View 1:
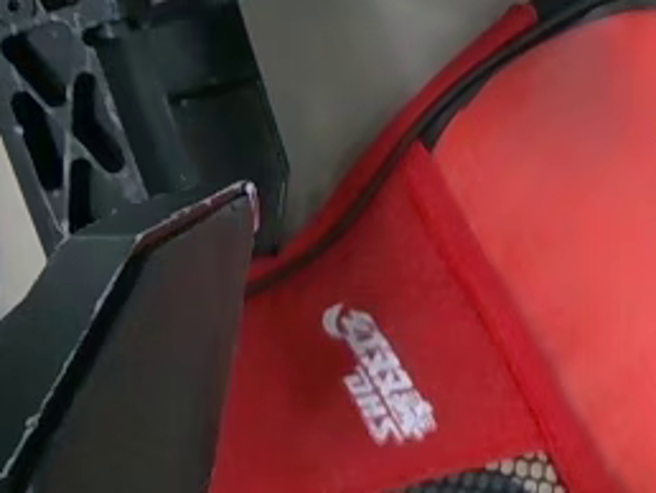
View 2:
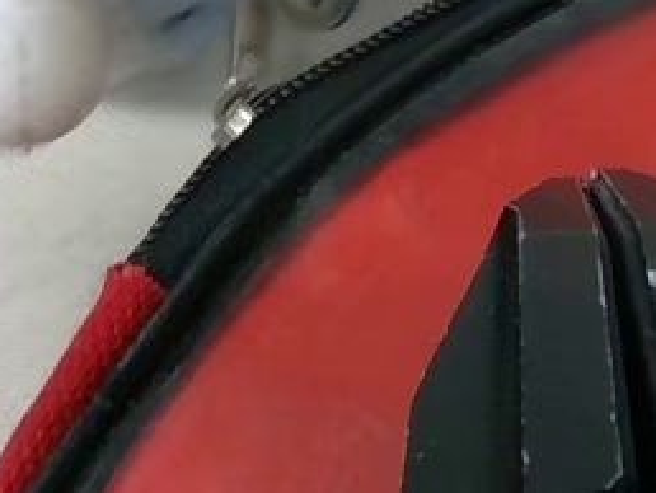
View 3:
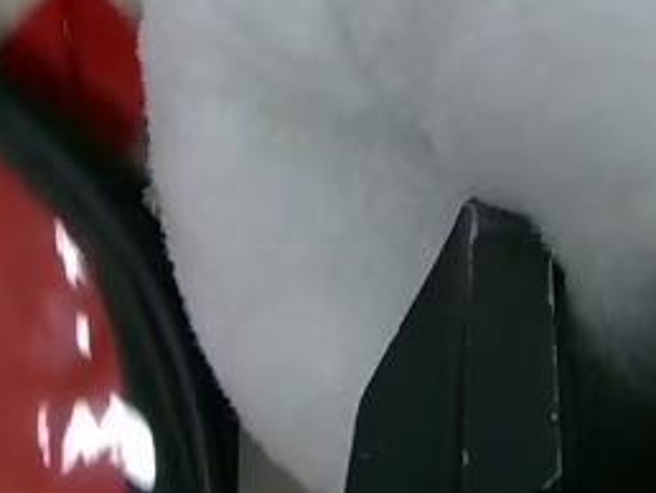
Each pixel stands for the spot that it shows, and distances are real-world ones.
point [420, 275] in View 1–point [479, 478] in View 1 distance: 0.05 m
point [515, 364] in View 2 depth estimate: 0.07 m
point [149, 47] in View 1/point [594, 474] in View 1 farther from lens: Point [594, 474] in View 1
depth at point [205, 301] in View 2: 0.11 m
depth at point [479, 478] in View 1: 0.25 m
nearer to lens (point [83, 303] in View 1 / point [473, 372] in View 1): Point [83, 303] in View 1
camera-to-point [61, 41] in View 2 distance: 0.11 m
